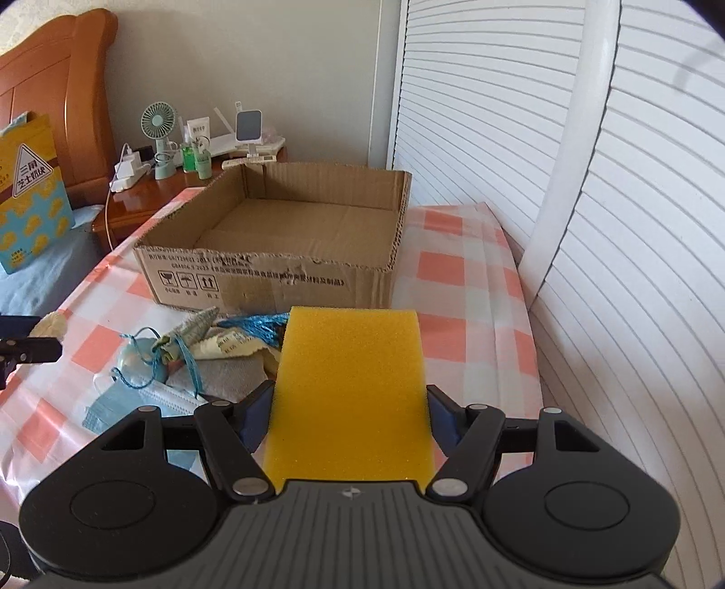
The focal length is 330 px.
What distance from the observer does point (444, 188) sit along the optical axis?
689 mm

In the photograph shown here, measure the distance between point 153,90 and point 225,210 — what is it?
73.0 centimetres

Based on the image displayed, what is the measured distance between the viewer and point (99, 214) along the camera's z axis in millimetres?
619

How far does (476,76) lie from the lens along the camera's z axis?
0.468 meters

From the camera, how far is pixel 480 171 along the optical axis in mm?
538

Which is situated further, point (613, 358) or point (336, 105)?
point (336, 105)

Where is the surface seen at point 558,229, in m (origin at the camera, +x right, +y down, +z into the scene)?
(0.239, -0.093, 0.328)

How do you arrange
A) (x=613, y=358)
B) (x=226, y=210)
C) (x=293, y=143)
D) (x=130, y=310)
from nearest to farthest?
(x=613, y=358), (x=130, y=310), (x=226, y=210), (x=293, y=143)

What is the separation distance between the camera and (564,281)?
33.2cm

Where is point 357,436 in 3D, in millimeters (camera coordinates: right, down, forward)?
(2, 46, 119)

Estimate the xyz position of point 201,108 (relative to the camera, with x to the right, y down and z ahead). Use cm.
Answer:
(-45.3, -61.3, 81.6)

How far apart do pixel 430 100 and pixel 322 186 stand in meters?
0.443

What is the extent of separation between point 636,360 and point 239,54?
1.103m

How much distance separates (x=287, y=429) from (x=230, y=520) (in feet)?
0.247

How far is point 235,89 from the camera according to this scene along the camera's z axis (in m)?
0.803

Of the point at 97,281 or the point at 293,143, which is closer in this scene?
the point at 97,281

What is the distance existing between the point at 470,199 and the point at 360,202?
249 mm

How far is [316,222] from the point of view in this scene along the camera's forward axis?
1.427 ft

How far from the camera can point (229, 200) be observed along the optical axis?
44.5cm

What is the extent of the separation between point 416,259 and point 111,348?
359 millimetres

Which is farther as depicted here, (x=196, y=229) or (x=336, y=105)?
(x=336, y=105)

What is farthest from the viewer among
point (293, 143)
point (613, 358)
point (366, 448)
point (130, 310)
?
point (293, 143)

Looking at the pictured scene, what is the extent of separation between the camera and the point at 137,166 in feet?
2.369
